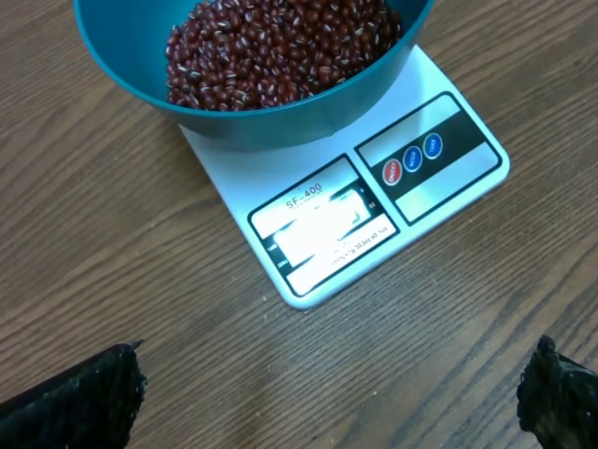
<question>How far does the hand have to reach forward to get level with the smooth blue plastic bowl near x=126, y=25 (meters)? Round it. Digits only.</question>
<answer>0.16</answer>
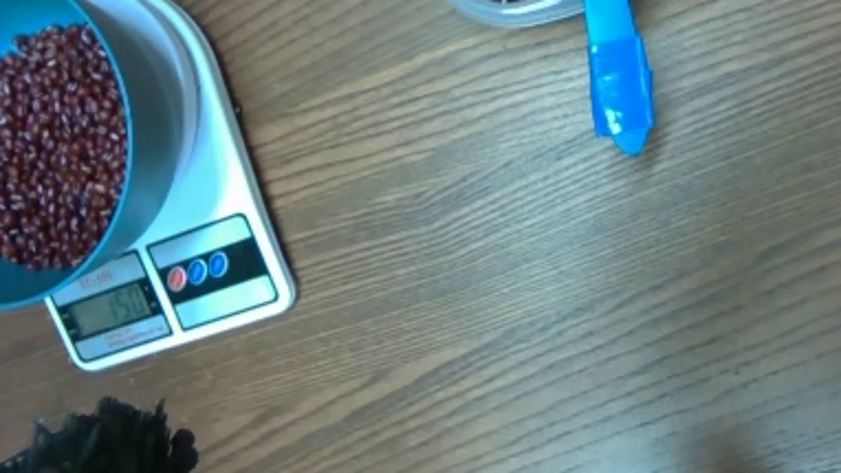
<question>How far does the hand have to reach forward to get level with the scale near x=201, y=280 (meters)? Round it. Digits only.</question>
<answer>0.28</answer>
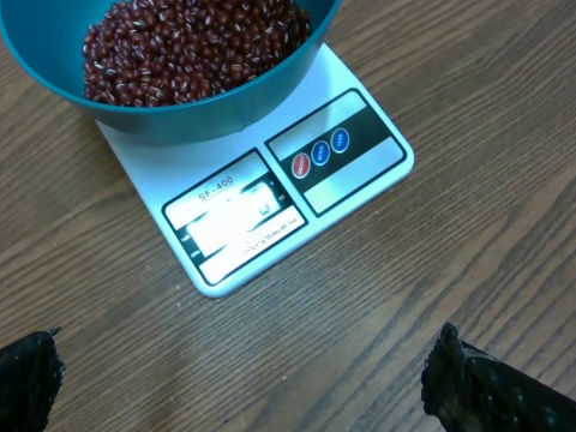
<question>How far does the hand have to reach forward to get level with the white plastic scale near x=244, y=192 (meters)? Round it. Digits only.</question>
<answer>0.14</answer>
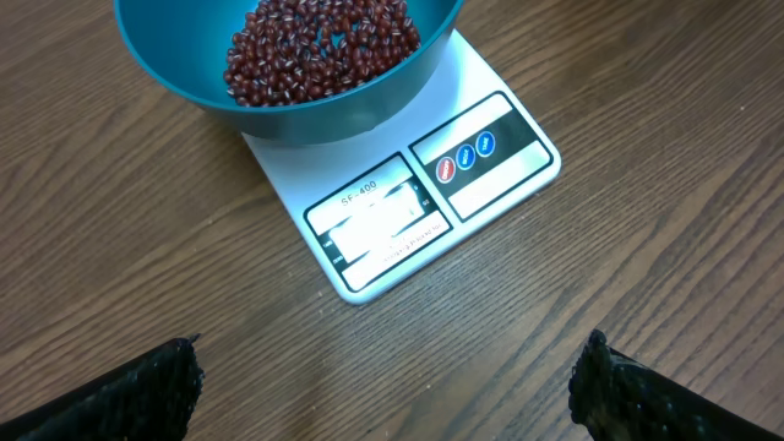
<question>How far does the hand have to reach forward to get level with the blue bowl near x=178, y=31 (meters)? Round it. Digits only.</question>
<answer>0.16</answer>
